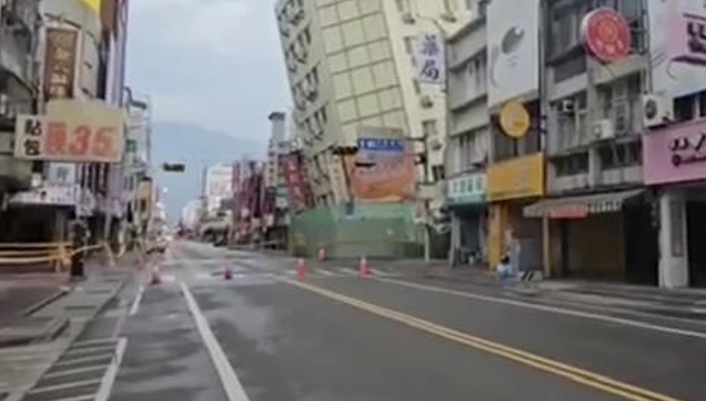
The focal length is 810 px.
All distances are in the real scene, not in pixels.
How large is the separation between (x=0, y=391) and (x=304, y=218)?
62.9m

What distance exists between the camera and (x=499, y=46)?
36.9 meters

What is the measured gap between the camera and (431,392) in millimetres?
8668

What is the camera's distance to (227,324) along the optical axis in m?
16.8

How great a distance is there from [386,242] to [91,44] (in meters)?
25.5

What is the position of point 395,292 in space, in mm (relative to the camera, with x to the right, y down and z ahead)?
(1357, 2796, 25030)

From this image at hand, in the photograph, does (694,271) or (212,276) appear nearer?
(694,271)

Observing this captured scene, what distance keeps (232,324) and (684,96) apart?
14926 mm

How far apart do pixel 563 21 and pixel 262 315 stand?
19.8 meters

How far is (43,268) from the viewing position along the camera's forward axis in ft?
149

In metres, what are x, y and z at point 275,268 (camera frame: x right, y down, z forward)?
(-3.84, 3.53, 44.30)

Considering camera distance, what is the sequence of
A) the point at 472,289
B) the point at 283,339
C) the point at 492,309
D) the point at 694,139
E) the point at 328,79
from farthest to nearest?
the point at 328,79 → the point at 472,289 → the point at 694,139 → the point at 492,309 → the point at 283,339

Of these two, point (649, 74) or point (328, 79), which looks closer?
point (649, 74)

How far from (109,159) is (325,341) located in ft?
38.9

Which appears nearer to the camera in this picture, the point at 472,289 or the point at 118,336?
the point at 118,336

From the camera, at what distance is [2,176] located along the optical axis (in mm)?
26271

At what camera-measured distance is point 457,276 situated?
3486cm

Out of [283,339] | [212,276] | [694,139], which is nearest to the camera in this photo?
[283,339]

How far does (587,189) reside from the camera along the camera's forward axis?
29508 mm

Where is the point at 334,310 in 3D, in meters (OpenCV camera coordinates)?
(-0.34, 2.50, 18.99)

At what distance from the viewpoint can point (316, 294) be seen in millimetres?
24522

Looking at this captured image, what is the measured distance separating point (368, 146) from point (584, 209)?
25955 millimetres

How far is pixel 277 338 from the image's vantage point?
560 inches
